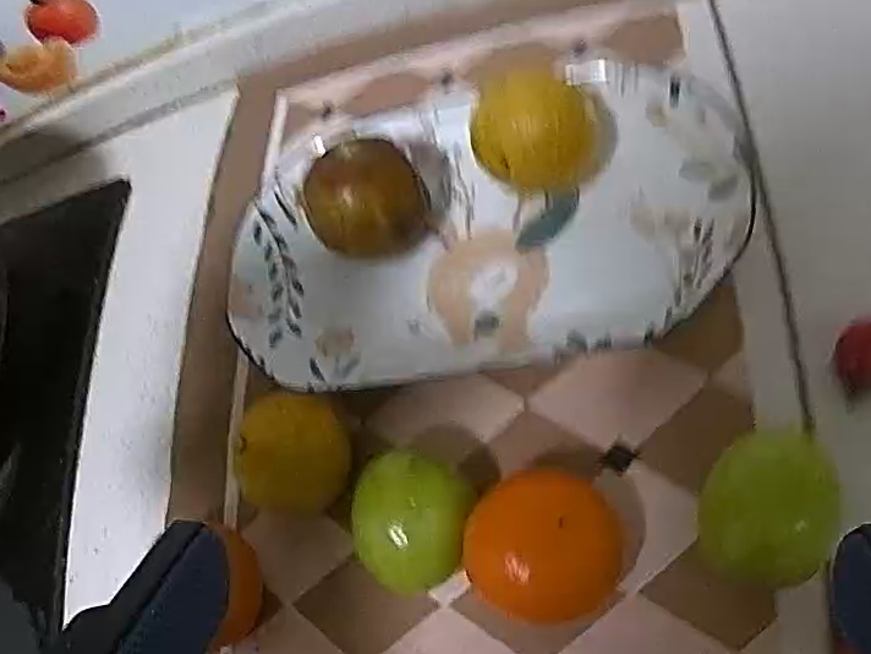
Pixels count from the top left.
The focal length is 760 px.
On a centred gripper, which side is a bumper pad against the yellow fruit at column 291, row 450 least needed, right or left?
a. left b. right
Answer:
b
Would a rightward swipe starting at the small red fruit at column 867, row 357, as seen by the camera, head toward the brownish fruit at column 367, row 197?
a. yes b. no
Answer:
b
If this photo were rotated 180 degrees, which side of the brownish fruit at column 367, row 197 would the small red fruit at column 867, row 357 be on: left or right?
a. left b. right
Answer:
a
